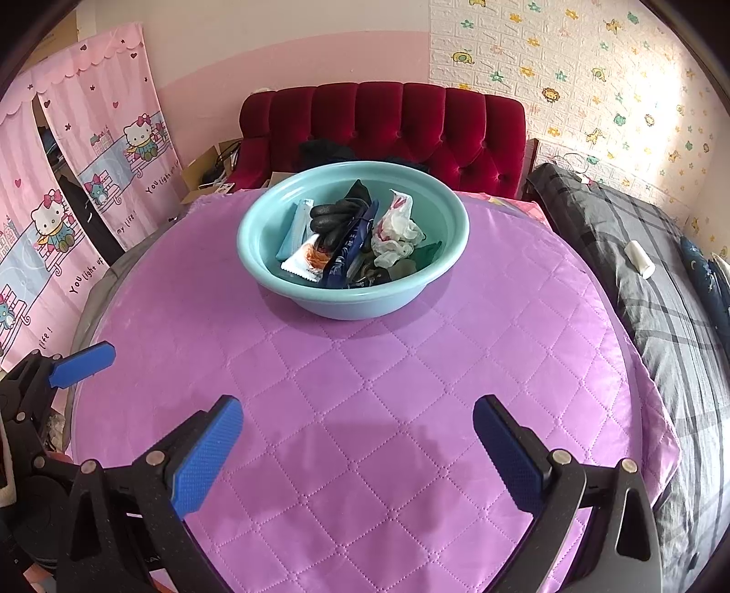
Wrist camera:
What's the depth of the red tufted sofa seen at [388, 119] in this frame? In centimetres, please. around 92.2cm
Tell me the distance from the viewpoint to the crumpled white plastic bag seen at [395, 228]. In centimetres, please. around 31.0cm
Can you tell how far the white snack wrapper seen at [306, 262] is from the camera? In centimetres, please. around 30.1cm
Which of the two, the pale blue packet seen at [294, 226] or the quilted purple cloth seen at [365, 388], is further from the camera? the pale blue packet
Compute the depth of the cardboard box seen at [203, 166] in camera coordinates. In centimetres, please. around 112.3cm
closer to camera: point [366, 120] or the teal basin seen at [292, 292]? the teal basin seen at [292, 292]
